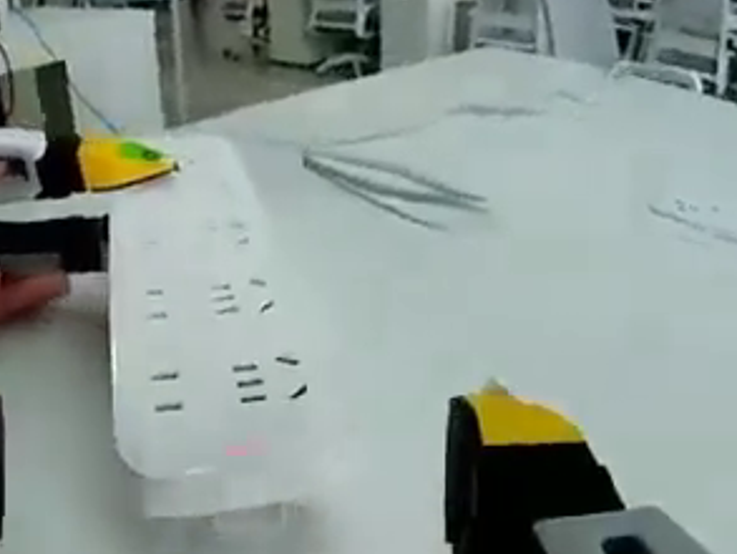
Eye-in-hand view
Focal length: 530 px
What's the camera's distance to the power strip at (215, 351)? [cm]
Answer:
16.9 cm
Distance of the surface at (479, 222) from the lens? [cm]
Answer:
38.9 cm
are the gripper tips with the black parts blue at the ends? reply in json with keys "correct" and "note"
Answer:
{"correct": false, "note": "the gripper tips are yellow, not blue"}
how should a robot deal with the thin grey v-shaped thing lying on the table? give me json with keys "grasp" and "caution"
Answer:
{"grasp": "pinch it gently near the end where the thin pieces meet", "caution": "it lies flat and looks slim, so come in low and don't press hard into the table"}
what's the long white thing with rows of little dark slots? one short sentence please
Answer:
it looks like a power strip with several outlets.
